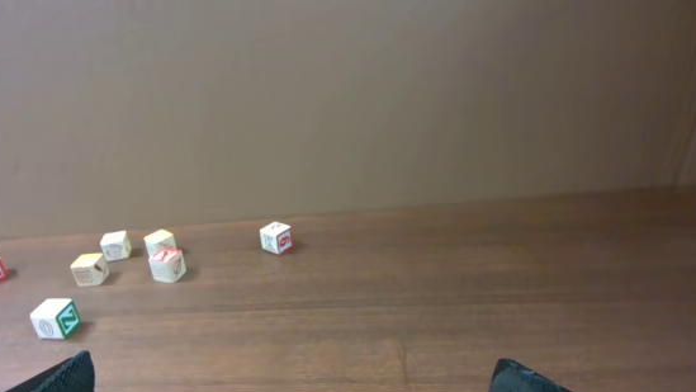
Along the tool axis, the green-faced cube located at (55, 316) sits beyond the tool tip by 260 mm.
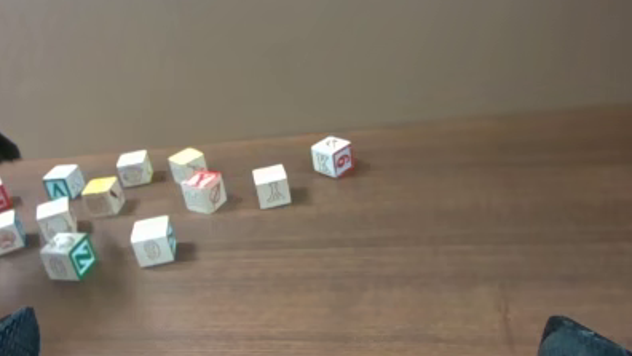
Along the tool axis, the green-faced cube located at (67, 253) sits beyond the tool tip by 279 mm.
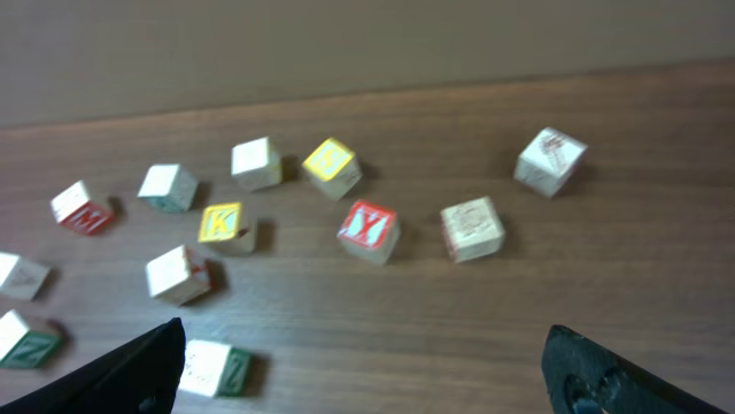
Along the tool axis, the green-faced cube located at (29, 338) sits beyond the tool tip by 133 mm.
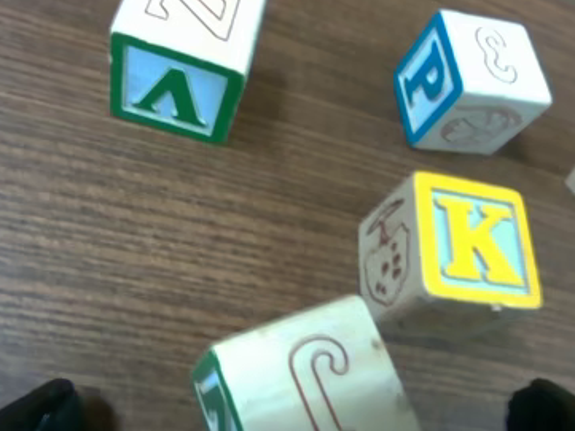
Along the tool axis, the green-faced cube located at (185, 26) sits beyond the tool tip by 50 mm.
